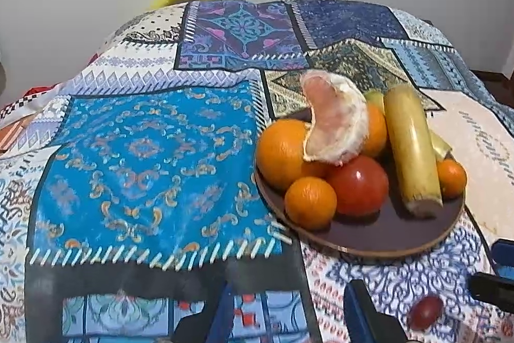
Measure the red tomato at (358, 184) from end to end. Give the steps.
Physical size ≈ 4.4 cm
Edge pixels: (351, 160), (368, 216)
Apparent size = √((368 - 351)² + (216 - 160)²) = 59 px
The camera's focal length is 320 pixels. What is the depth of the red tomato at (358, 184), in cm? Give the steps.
Distance = focal length · physical size / apparent size = 320 · 4.4 / 59 = 23.9 cm
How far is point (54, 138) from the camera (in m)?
0.281
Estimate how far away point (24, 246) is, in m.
0.185
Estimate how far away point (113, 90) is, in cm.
35.1
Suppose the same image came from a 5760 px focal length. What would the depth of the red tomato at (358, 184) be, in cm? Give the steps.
Distance = focal length · physical size / apparent size = 5760 · 4.4 / 59 = 429.6 cm
